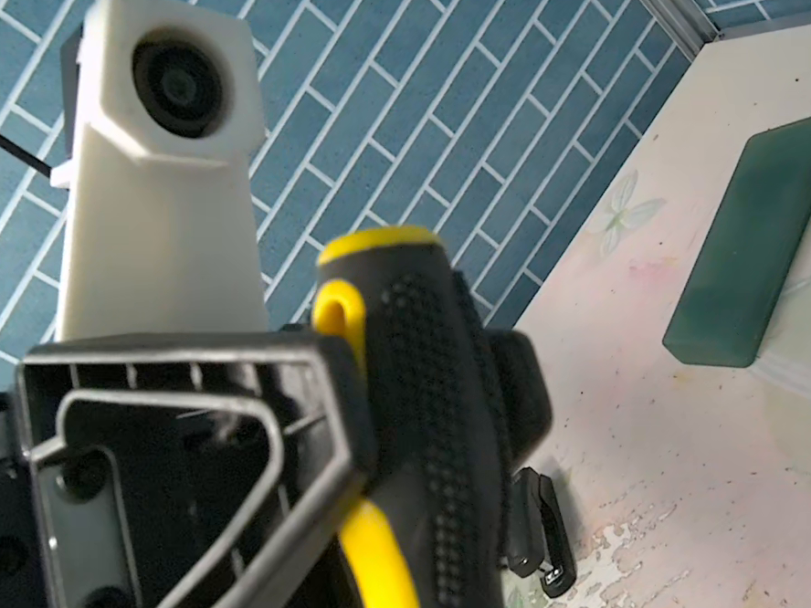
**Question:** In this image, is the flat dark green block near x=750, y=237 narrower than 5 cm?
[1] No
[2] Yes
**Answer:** 1

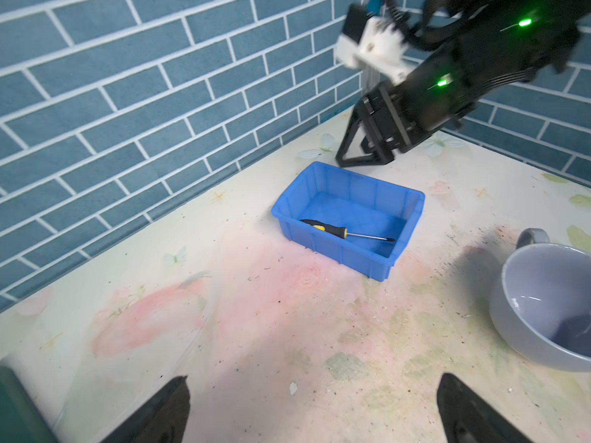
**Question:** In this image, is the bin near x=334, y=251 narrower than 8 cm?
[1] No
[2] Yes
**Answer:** 1

